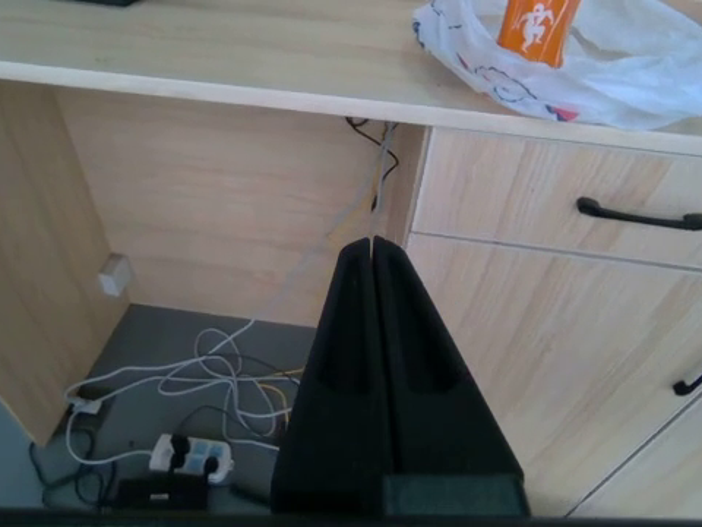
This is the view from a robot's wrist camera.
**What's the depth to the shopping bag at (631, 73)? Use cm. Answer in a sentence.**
The shopping bag at (631, 73) sits about 39.6 cm away.

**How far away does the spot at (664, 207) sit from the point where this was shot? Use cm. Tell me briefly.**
Somewhere near 50.8 cm.

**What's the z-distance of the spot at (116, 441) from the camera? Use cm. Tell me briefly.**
Roughly 118.6 cm.

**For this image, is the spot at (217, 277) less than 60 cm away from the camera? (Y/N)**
N

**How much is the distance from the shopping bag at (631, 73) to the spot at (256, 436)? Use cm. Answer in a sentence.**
I get 109.9 cm.

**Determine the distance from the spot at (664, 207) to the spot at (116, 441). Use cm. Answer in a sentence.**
They're about 122.1 cm apart.

